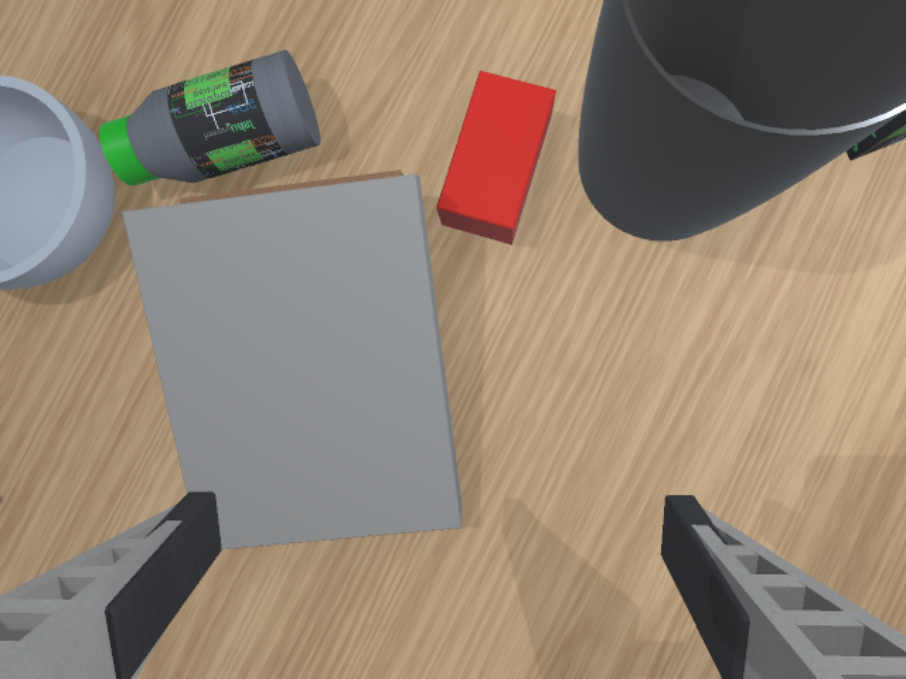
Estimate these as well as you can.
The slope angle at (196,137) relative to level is 36 degrees.
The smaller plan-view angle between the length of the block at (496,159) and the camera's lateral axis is 73 degrees.
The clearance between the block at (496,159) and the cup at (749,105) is 0.5 inches.
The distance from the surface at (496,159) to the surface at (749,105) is 4.7 inches.
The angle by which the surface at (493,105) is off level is 0 degrees.
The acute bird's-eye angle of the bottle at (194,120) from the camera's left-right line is 16 degrees.
